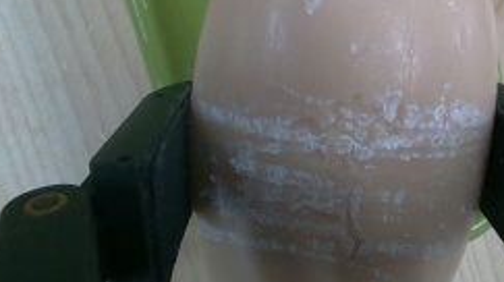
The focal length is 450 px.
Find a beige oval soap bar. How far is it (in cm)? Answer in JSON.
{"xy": [345, 98], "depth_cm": 7.3}
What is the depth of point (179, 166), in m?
0.081
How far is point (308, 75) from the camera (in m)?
0.073
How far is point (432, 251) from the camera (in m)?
0.084
